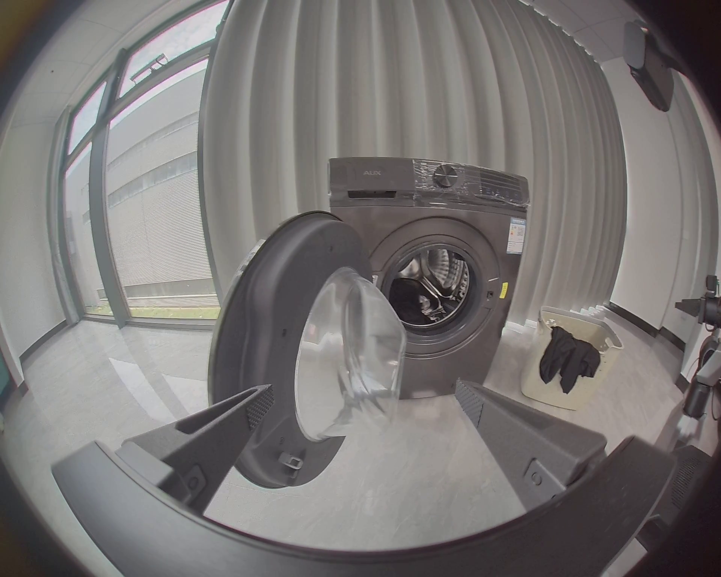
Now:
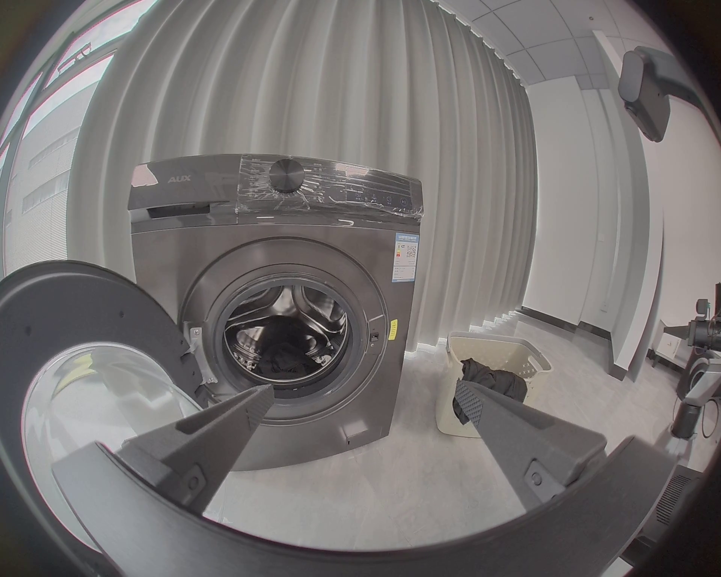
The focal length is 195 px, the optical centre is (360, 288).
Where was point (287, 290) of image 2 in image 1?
[415, 260]
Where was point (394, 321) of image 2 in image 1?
[505, 284]
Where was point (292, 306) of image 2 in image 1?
[417, 272]
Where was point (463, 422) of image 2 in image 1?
[546, 381]
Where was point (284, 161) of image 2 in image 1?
[444, 166]
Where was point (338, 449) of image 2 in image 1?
[442, 391]
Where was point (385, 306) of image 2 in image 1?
[500, 271]
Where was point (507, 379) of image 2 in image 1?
[585, 348]
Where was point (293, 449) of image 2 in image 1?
[410, 384]
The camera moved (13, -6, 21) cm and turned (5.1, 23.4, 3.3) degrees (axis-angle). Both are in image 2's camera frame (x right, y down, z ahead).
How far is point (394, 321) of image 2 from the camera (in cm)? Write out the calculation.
Match in image 1: (505, 284)
Lens distortion: too large to triangulate
Depth by eye ≈ 46.7 cm
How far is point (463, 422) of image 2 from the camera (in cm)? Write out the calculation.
Match in image 1: (546, 381)
Lens distortion: too large to triangulate
Depth by eye ≈ 49.5 cm
